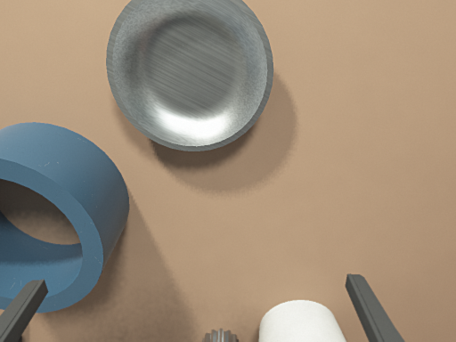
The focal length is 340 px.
the roll of tape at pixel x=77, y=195 fingertip range: 8.7 cm
measured fingertip distance to the spot at pixel x=75, y=235: 15.4 cm
forward distance from the jaw tips along the gripper's axis to the bowl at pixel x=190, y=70: 10.2 cm
sideways move to the bowl: left: 0.9 cm
TCP to the spot at pixel x=191, y=84 along tool axis: 10.2 cm
lateral correction for the spot at pixel x=232, y=337: right
end effector to the spot at pixel x=232, y=337 axial: 10.1 cm
